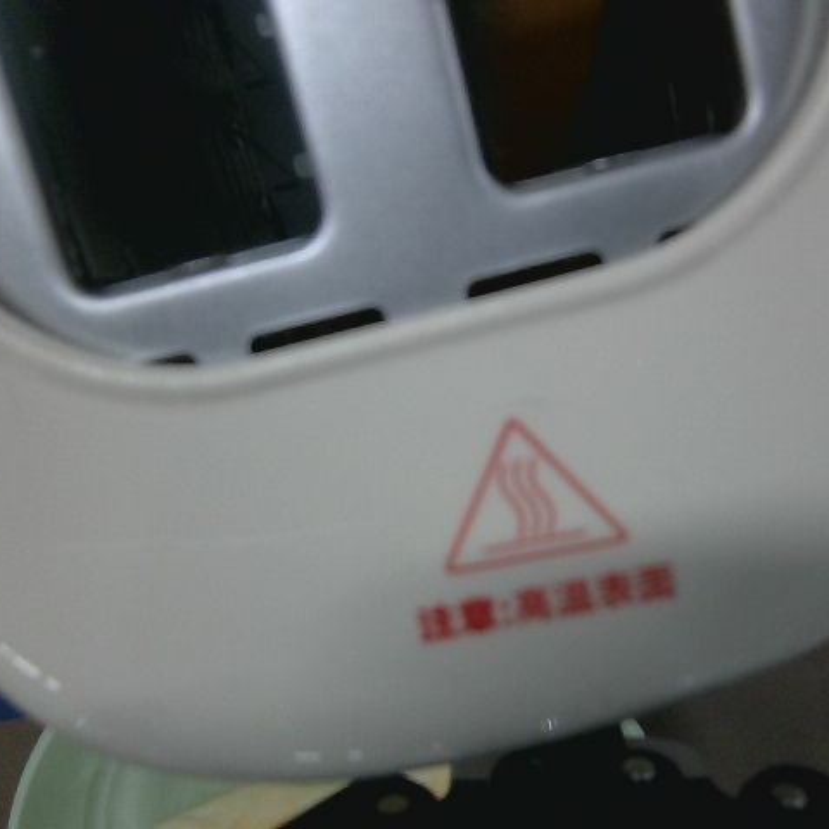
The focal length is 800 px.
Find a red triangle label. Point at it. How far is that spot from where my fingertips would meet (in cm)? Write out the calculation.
Where the fingertips would meet: pixel (562, 705), depth: about 16.0 cm
Red triangle label: pixel (531, 510), depth: about 7.7 cm
Ahead = object depth - fingertip depth = 7.7 - 16.0 = -8.3 cm
Right of the fingertips: about -0.9 cm
Down from the fingertips: about -4.9 cm
Distance = sqrt(ahead^2 + right^2 + down^2) = sqrt((-8.3)^2 + (-0.9)^2 + (-4.9)^2) = 9.7 cm
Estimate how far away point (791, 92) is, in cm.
7.4
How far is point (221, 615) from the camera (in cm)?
7.9
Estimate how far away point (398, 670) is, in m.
0.080
